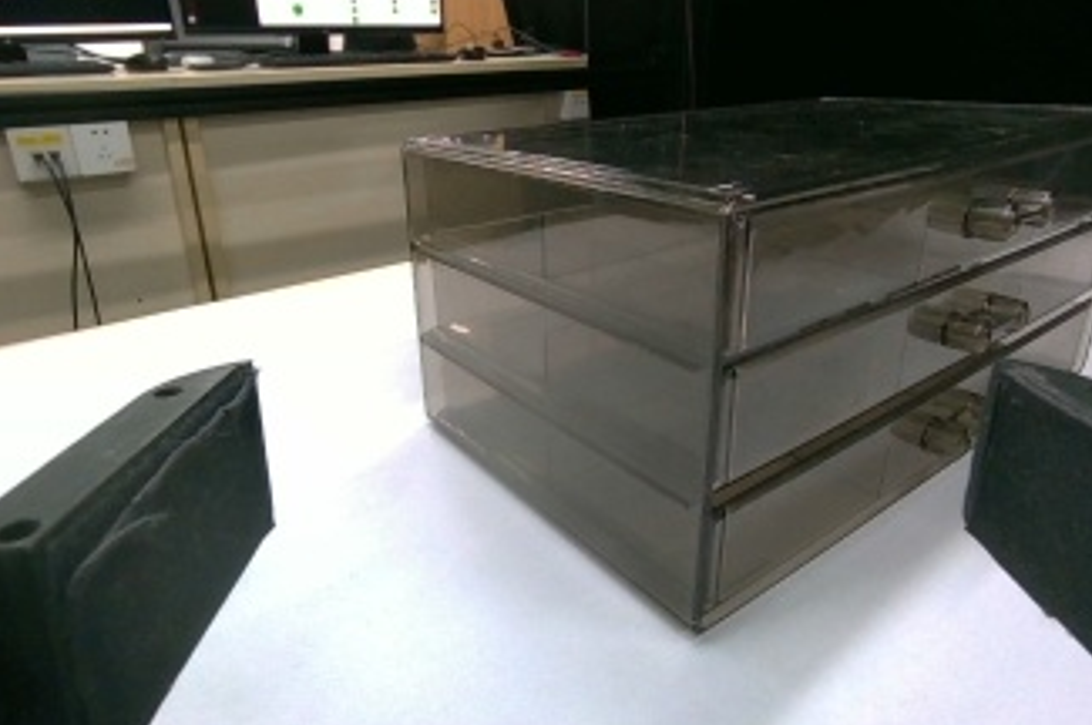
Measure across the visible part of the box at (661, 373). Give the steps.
True span ≈ 25.9 cm
Edge pixels: (425, 395), (1091, 334)
Span in pixels = √((1091 − 425)² + (395 − 334)²) = 669 px
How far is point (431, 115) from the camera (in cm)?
127.4
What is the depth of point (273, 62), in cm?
114.3
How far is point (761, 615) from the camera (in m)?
0.183
